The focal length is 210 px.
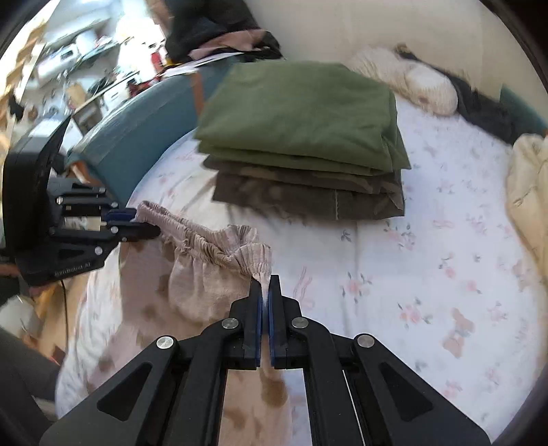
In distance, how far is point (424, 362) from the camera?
165 millimetres

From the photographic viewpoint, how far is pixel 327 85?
0.742ft

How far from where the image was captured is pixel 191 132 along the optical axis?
579 millimetres

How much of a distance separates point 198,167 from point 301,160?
30.6 centimetres

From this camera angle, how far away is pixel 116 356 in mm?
232

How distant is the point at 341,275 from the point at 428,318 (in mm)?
141

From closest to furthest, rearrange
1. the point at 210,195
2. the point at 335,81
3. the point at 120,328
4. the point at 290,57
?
the point at 335,81
the point at 120,328
the point at 210,195
the point at 290,57

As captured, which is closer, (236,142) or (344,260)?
(236,142)

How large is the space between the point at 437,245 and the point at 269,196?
27.2cm

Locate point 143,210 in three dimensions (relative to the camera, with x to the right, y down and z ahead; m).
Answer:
(-0.114, -0.016, 0.174)

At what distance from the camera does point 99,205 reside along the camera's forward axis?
6.41 inches

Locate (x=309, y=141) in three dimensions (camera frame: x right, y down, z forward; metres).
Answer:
(0.046, -0.093, 0.211)

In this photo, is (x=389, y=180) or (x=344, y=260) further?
(x=344, y=260)

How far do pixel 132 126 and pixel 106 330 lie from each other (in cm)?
44.4

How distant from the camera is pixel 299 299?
262 millimetres

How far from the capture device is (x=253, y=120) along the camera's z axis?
0.226 metres

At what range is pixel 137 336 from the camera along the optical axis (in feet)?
0.840

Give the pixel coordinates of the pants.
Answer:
(202, 274)
